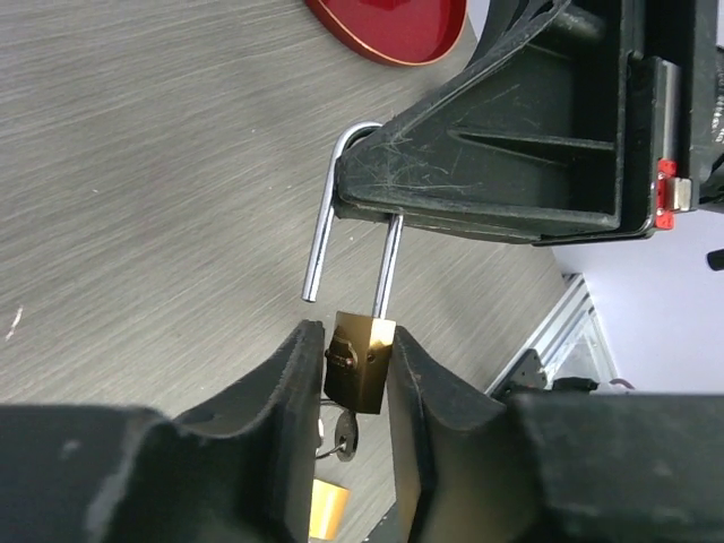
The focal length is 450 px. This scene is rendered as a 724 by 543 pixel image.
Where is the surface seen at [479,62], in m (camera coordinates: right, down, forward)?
(0.033, -0.059, 0.124)

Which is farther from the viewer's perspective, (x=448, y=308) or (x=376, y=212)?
(x=448, y=308)

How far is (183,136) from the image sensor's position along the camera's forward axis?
0.394 m

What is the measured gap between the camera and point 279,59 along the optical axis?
18.06 inches

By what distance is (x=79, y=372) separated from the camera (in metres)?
0.335

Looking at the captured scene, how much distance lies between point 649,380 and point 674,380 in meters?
0.043

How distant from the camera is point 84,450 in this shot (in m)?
0.032

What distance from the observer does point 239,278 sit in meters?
0.417

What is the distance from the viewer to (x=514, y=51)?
123 mm

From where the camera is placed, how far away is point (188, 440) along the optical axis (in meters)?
0.039

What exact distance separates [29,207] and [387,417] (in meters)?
0.399

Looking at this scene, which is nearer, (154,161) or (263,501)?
(263,501)

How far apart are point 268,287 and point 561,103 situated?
1.123 feet

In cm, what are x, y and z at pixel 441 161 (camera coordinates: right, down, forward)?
(2.1, -3.1, 12.1)

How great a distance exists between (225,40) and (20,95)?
7.17 inches

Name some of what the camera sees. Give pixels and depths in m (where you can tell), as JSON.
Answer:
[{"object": "red plate", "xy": [390, 29], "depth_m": 0.554}, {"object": "shackle", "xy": [322, 225]}]

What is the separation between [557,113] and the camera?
0.446 feet

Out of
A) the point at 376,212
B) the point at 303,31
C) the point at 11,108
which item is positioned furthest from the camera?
the point at 303,31
